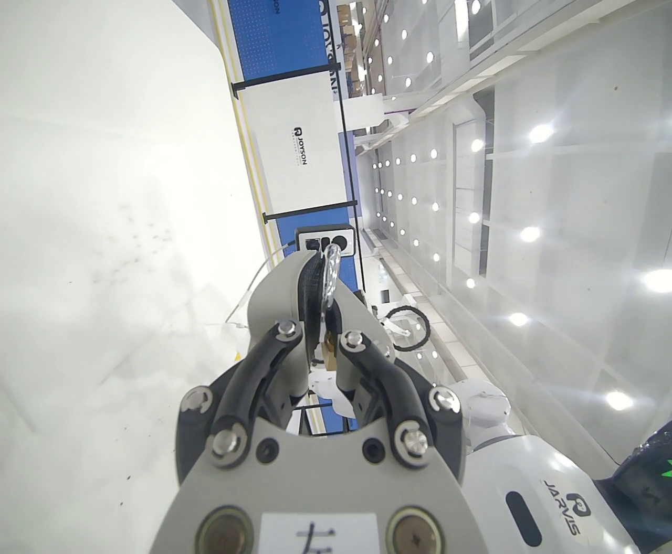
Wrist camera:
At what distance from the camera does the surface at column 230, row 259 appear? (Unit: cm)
50.0 centimeters

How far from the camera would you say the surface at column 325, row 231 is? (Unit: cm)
27.3 centimeters

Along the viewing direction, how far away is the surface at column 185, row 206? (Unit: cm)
35.1 centimeters

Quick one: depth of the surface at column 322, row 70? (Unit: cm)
212.3 centimeters

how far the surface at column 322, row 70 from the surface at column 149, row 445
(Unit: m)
2.738 meters

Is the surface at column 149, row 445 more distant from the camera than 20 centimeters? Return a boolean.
true

